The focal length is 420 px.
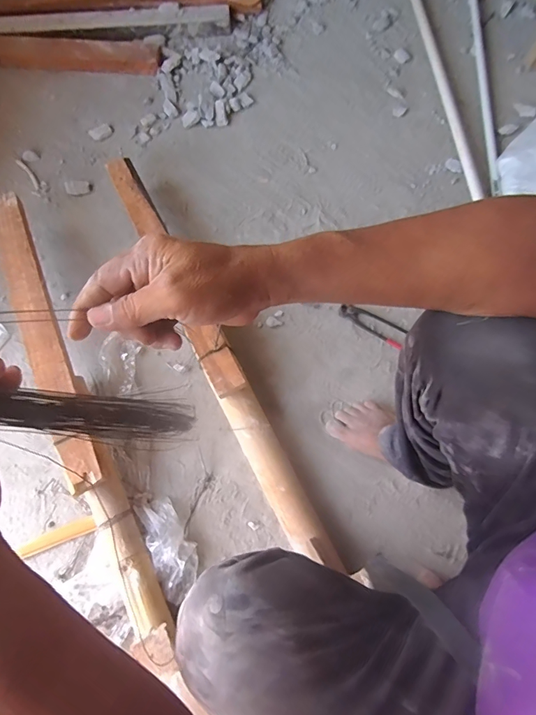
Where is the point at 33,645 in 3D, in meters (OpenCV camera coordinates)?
(-0.130, 0.159, 0.229)

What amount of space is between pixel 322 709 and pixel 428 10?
1351mm

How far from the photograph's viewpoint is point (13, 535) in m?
0.729

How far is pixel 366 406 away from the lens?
29.62 inches

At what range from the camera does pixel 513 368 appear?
30.5 cm

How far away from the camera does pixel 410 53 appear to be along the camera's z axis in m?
0.979

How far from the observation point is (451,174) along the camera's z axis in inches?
35.30

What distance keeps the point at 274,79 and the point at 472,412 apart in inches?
37.82

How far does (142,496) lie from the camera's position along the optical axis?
0.743 m

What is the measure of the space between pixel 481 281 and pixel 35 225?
897mm

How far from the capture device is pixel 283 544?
2.364 ft

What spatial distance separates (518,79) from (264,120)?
58.5 centimetres

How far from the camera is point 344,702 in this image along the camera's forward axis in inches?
13.70

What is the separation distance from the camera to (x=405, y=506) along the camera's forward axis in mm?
730

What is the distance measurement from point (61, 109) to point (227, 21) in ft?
1.449

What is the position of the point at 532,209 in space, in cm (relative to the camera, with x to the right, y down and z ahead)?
(18.0, -10.1, 28.4)

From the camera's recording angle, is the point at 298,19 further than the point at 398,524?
Yes

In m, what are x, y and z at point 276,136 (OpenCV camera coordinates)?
(0.019, -0.493, 0.927)

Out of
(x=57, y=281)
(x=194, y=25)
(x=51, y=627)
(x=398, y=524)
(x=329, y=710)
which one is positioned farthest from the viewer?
(x=194, y=25)

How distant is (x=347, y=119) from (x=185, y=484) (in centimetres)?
85.6

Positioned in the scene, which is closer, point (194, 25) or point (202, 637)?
point (202, 637)

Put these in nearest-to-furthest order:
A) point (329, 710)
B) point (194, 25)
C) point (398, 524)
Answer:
point (329, 710) < point (398, 524) < point (194, 25)

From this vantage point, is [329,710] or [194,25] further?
[194,25]
